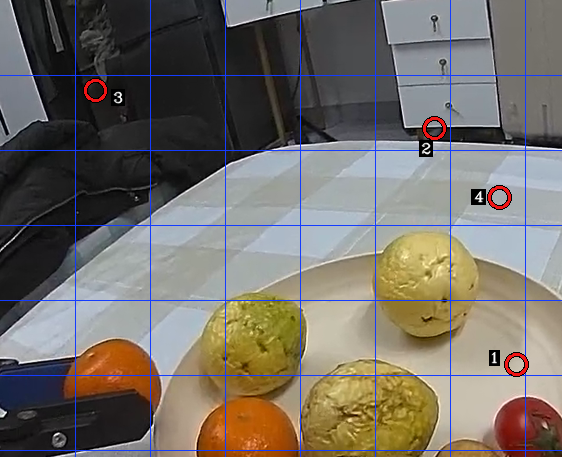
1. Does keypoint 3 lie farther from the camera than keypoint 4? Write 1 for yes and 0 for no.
1
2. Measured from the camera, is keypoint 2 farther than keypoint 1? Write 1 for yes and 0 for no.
1
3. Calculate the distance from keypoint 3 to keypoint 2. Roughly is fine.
2.3 meters
